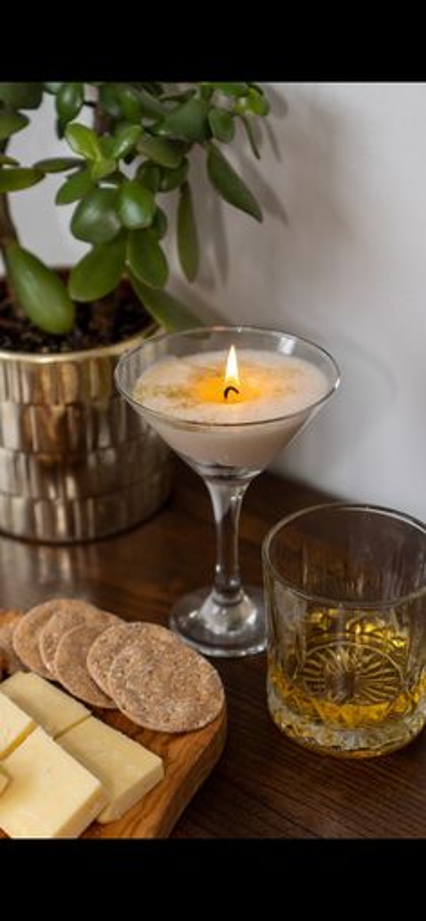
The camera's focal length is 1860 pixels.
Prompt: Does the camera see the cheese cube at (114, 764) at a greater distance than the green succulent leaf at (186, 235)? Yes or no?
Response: No.

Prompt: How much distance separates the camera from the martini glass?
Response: Approx. 861 mm.

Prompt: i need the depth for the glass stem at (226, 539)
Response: Approx. 907 mm.

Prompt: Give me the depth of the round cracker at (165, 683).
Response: Approx. 829 mm.

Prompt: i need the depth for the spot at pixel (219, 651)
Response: Approx. 899 mm.

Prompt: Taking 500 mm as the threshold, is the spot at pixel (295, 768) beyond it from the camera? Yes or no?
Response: Yes.

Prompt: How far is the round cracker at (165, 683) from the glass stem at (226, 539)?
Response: Approx. 103 mm.

